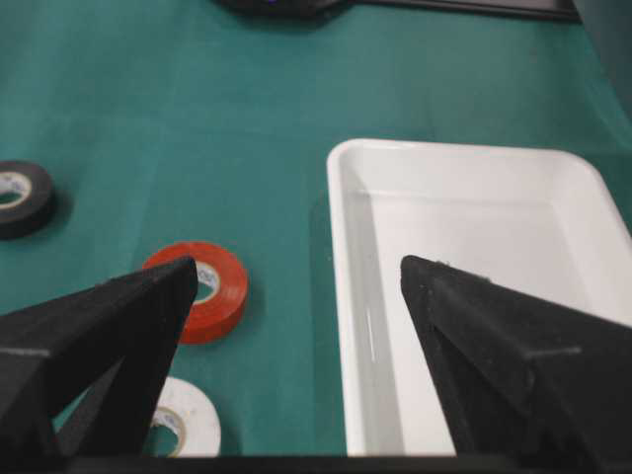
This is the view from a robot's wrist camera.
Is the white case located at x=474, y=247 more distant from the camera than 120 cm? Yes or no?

no

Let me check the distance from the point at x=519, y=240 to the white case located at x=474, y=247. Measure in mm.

41 mm

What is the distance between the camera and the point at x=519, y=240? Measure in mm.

510 mm

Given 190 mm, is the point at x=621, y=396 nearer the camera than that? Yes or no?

yes

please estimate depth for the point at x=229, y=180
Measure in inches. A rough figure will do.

20 in

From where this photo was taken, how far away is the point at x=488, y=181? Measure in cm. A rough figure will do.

53 cm

